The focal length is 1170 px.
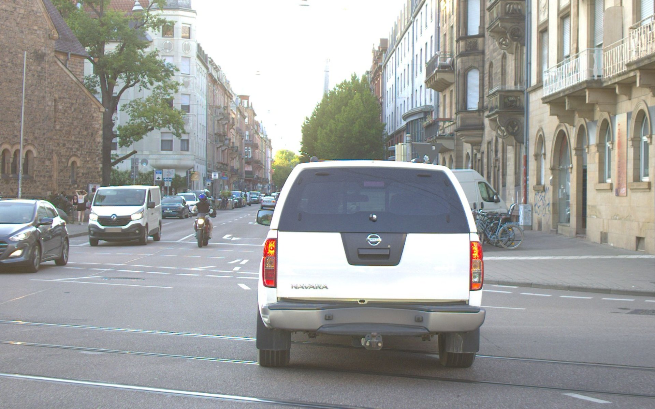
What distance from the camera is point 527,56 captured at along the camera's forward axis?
47957mm

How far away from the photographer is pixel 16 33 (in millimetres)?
65477

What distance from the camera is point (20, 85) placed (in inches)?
2593

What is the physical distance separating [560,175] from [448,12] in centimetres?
3942

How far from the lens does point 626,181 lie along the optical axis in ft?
106

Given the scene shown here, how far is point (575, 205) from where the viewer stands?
4046 cm

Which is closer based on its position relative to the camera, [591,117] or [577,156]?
[591,117]

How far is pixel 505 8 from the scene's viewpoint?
47.0 m

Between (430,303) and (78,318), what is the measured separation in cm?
688

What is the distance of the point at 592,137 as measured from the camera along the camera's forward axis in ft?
121

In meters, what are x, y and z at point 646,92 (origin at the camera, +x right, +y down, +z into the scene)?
(8.34, -2.77, 30.30)

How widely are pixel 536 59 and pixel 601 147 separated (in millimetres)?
10848

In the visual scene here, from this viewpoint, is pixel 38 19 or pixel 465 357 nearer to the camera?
pixel 465 357

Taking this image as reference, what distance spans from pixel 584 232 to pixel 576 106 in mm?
3988

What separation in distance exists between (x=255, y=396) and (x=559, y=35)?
1358 inches

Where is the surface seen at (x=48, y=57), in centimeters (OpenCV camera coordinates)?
(-1611, -829, 6806)

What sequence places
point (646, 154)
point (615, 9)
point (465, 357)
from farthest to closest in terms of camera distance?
point (615, 9), point (646, 154), point (465, 357)

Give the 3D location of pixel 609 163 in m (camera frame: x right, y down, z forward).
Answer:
(8.29, -1.08, 34.07)

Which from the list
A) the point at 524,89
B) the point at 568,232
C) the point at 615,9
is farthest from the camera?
the point at 524,89

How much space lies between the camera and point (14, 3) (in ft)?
214

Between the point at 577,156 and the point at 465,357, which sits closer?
the point at 465,357

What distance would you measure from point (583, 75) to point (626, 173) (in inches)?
129

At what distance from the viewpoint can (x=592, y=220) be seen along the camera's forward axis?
1453 inches
